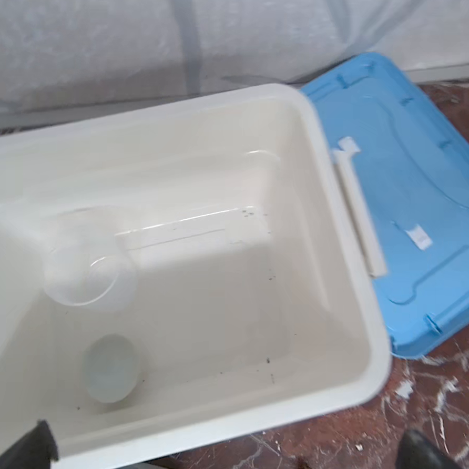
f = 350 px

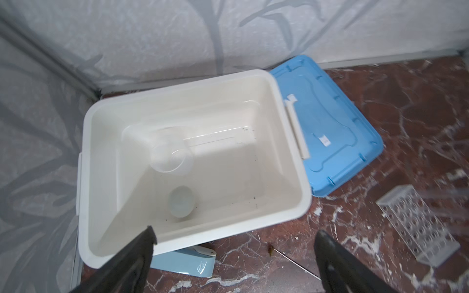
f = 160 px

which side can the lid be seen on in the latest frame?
right
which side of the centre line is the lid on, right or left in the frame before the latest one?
right
